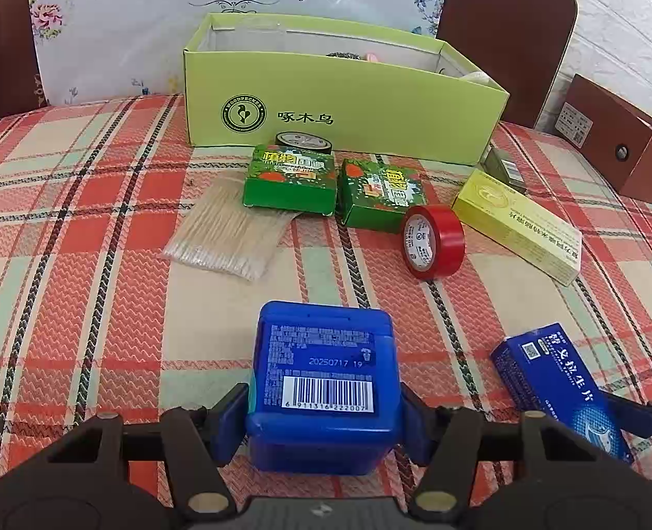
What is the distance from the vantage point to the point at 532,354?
196 millimetres

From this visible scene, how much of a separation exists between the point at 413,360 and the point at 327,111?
20.9 centimetres

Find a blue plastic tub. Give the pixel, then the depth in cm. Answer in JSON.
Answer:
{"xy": [321, 387], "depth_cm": 12.2}

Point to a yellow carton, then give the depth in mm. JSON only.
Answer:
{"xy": [518, 226], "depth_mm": 278}

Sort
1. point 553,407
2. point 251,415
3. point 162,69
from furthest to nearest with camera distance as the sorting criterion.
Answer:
point 162,69 > point 553,407 > point 251,415

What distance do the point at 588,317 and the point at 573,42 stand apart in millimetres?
457

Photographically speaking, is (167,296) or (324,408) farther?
(167,296)

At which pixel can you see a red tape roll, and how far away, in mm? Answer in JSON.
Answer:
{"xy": [433, 242], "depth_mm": 222}

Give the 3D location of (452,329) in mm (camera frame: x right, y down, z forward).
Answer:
(76, 38, 220)

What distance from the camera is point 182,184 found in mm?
269

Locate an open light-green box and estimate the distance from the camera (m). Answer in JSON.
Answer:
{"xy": [342, 97], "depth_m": 0.290}

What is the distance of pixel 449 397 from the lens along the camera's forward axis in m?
0.187

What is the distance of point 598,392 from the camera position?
184 millimetres

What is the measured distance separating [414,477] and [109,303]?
185 mm

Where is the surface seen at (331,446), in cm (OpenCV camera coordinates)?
(0.2, 5.8, 11.4)

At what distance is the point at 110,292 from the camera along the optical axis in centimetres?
19.8

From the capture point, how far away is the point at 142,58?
36.1cm

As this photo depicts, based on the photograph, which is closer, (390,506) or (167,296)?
(390,506)

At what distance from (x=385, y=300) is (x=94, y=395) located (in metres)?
0.169

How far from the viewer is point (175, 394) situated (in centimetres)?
16.6

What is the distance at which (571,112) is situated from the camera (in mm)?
480
